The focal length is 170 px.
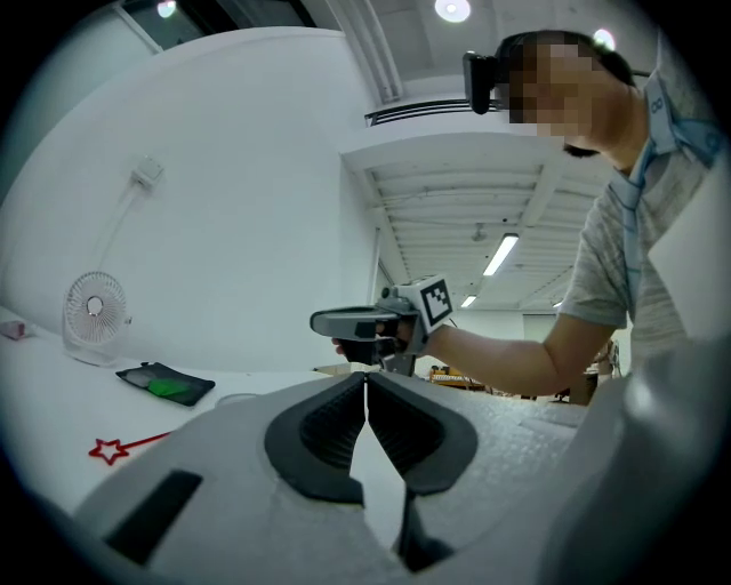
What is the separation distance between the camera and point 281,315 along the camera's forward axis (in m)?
0.78

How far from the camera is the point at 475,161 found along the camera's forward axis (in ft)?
4.19

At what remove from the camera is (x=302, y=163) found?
84.4 centimetres

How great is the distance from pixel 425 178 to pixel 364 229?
0.87 meters

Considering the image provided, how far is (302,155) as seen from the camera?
2.736 feet

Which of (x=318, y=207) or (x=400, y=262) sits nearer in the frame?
(x=318, y=207)

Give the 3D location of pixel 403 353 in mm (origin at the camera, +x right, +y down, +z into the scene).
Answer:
(50, 84, 220)

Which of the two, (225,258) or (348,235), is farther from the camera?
(348,235)

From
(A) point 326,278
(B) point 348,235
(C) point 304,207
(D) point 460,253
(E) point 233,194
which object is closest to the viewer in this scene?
(E) point 233,194

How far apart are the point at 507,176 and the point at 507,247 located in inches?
36.43

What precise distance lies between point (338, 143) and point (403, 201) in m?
1.08

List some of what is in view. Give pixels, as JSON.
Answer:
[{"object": "red star", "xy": [110, 449]}]

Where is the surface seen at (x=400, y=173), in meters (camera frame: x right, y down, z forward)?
(0.365, -1.264, 1.626)

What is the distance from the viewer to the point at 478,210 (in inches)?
72.68

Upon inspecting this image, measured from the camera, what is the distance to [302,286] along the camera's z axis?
92.1 centimetres

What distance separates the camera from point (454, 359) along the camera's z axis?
9.09 inches

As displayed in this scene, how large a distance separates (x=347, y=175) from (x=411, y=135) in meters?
0.64

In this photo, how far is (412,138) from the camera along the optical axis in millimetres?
1052
